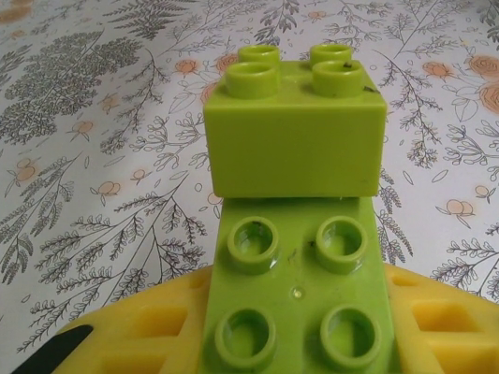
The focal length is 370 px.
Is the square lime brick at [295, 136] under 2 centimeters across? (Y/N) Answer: N.
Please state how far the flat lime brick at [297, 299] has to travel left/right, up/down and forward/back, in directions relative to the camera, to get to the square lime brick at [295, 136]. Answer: Left by 0.0 centimeters, up by 2.7 centimeters and forward by 0.3 centimeters.
